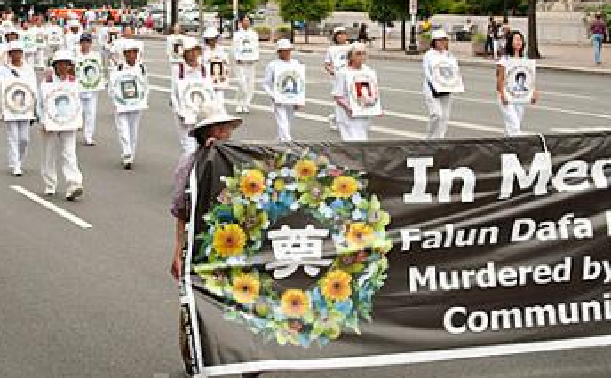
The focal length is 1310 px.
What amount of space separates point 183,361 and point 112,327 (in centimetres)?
144

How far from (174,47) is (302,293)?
20.2 metres

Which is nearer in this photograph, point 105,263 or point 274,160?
point 274,160

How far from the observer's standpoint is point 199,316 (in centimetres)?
746

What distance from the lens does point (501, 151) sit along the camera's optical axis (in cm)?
797

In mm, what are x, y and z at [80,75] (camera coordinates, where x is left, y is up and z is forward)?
(3465, 1748, 19955)

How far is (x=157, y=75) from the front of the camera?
127ft

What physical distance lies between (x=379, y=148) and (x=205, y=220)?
1129mm

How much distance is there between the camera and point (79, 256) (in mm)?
11754

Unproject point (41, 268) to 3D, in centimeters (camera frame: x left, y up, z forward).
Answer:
(227, -69, 1121)

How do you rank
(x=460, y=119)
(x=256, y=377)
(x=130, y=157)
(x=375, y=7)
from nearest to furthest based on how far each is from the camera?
(x=256, y=377)
(x=130, y=157)
(x=460, y=119)
(x=375, y=7)

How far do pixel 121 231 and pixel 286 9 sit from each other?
176 ft

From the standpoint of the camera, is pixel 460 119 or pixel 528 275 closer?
pixel 528 275

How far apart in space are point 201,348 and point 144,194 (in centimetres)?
813

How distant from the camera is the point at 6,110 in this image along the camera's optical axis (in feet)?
53.6

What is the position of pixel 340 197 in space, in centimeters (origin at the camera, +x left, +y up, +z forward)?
(-20, -5, 768)

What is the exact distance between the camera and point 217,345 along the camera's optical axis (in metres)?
7.44

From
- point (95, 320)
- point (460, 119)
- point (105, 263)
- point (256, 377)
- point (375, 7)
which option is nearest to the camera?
point (256, 377)

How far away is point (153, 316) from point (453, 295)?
2.64 metres

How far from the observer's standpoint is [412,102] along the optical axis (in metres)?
28.4

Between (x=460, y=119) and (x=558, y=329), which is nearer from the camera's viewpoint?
(x=558, y=329)

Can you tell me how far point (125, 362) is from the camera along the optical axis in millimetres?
8369

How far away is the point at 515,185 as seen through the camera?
800 centimetres
